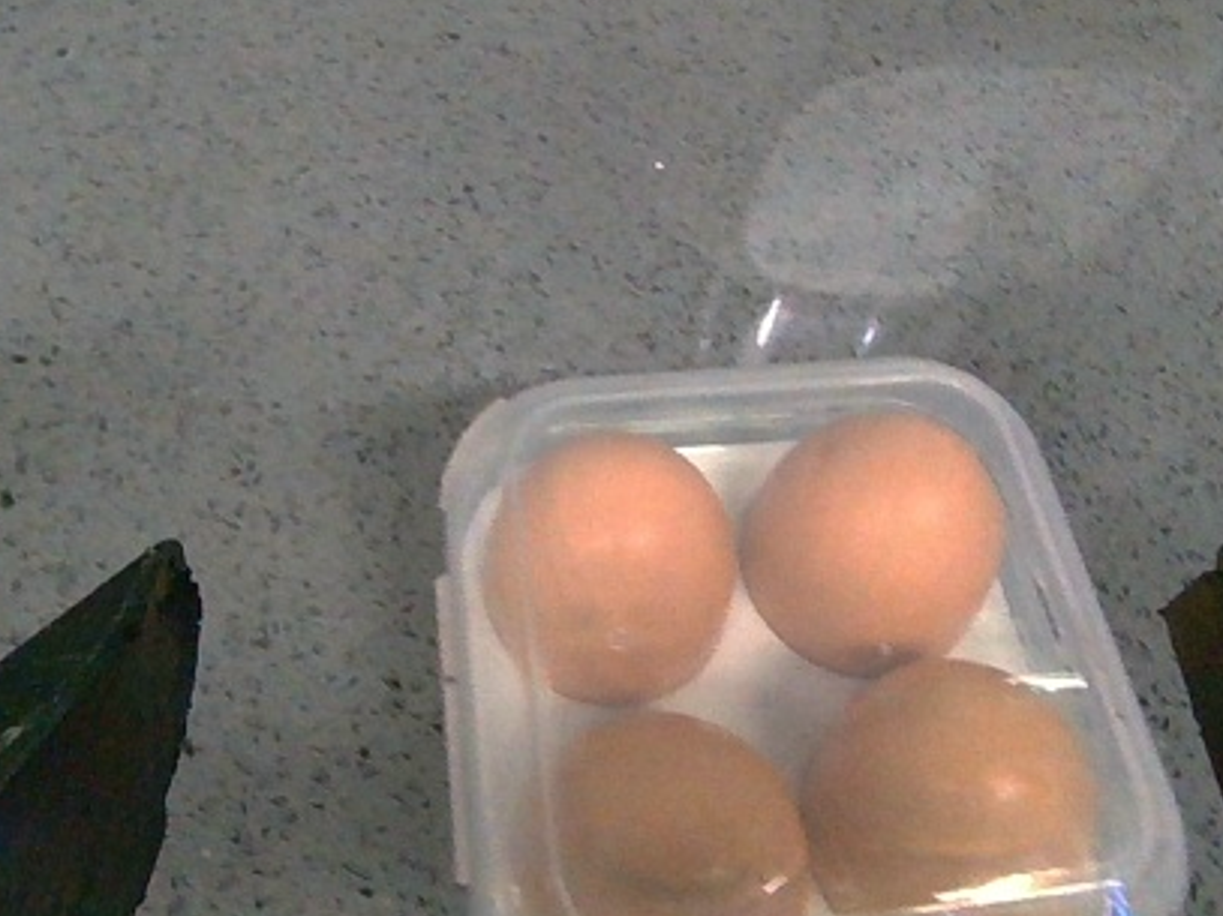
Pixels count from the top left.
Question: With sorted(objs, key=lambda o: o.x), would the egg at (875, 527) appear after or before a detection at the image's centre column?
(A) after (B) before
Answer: A

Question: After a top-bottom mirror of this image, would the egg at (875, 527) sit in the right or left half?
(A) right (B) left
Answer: A

